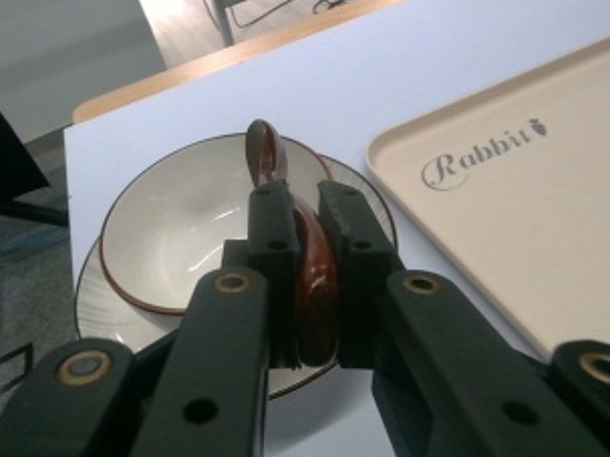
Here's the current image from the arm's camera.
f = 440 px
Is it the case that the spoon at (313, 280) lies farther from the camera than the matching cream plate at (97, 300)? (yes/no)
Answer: no
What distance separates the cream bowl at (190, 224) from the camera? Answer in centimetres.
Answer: 24.6 cm
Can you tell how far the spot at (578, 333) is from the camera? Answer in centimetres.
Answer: 21.2 cm
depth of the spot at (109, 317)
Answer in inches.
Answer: 8.8 in
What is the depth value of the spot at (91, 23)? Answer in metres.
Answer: 1.538 m
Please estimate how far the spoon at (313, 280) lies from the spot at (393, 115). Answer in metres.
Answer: 0.299 m
